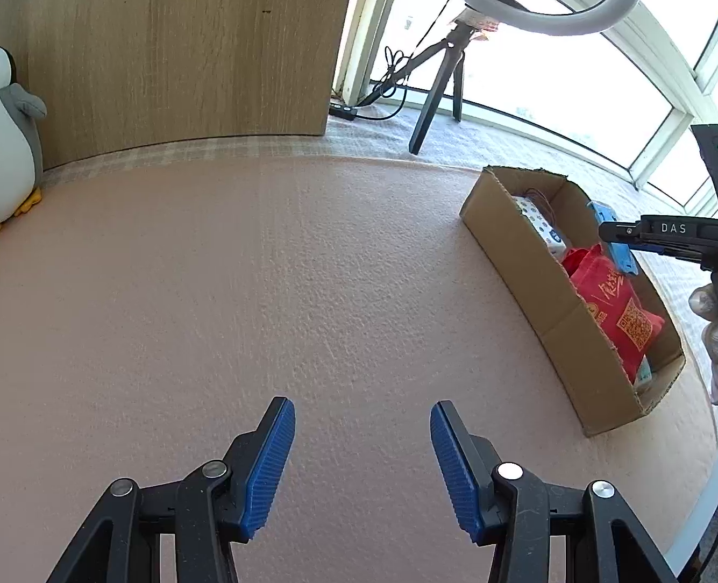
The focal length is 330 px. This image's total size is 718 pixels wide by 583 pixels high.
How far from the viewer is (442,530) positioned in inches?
6.14

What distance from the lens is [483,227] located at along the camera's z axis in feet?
0.968

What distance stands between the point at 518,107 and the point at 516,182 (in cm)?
38.7

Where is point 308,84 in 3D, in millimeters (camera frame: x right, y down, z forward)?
(-56, -232, 316)

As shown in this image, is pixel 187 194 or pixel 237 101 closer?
pixel 187 194

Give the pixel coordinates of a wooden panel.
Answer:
(173,43)

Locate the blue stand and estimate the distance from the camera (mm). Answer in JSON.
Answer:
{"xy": [625, 258], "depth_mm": 224}

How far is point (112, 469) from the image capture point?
0.133 metres

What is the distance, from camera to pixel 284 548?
135 mm

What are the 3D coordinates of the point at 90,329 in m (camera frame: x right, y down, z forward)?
(-0.191, 0.022, 0.176)

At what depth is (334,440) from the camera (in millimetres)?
179

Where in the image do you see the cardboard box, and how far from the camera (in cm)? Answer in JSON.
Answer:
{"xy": [523, 269], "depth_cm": 25.9}

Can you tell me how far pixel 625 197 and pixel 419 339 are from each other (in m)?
0.777

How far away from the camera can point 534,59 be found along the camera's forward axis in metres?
0.454

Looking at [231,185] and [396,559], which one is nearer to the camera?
[396,559]

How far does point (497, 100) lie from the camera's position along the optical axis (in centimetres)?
53.0

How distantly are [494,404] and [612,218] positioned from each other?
0.703 feet

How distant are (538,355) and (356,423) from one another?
0.166 metres

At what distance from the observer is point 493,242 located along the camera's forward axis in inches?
11.28

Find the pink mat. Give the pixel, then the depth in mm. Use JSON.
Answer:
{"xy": [254, 274], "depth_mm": 233}
